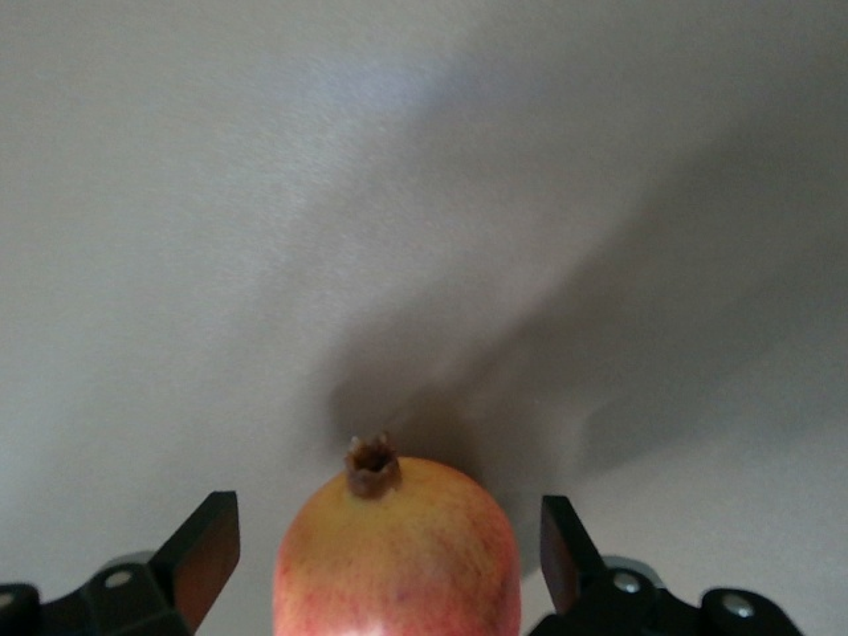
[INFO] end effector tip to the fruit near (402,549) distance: 0.035 m
